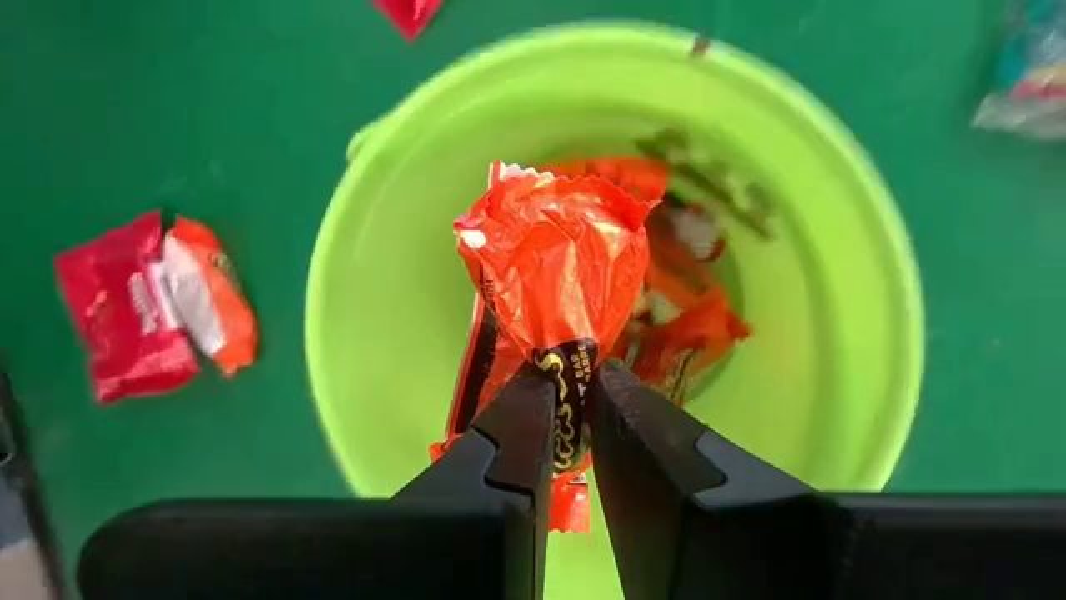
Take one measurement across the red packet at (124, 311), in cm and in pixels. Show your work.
Physical size: about 9.1 cm
Edges: (105, 234), (145, 394)
Size in pixels = sqrt((145 - 105)^2 + (394 - 234)^2) = 165 px
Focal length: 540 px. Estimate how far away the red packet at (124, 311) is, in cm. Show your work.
Distance from the camera = focal length * physical size / size in pixels = 540 * 9.1 / 165 = 29.8 cm
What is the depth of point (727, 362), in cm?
20.7
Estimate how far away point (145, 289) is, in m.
0.278
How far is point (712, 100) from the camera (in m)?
0.133
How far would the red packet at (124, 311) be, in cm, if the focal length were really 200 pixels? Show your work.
Distance from the camera = focal length * physical size / size in pixels = 200 * 9.1 / 165 = 11.0 cm
